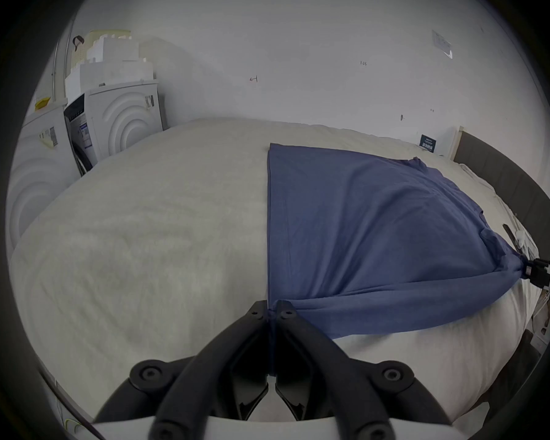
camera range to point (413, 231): 183 mm
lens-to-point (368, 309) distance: 120 mm
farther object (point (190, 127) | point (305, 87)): Point (305, 87)
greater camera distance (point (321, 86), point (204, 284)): Point (321, 86)
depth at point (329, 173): 276 mm
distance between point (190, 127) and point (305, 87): 687 mm
